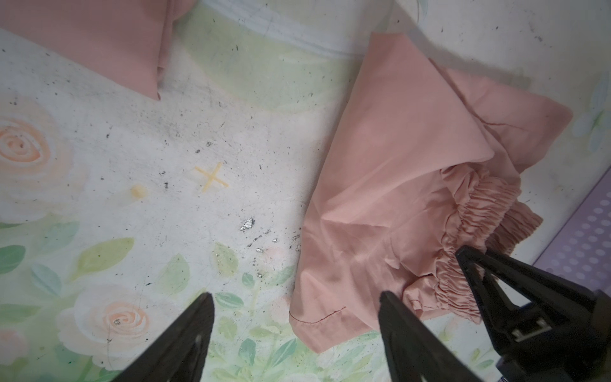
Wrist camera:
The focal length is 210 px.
Q1. how much further does the gripper need to advance to be level with the dusty-pink garment seen at <440, 136>
(in meters)
A1. 0.115m along the approach axis.

Q2. If I wanted my jaws lined up with the dusty-pink garment seen at <440, 136>, how far would I slide sideways, in meters?
A2. Close to 0.121m right.

Q3. What vertical offset, in the gripper frame, lies between the dusty-pink garment seen at <440, 136> and the gripper's approach axis, in meters?
A3. The dusty-pink garment seen at <440, 136> is 0.041m up.

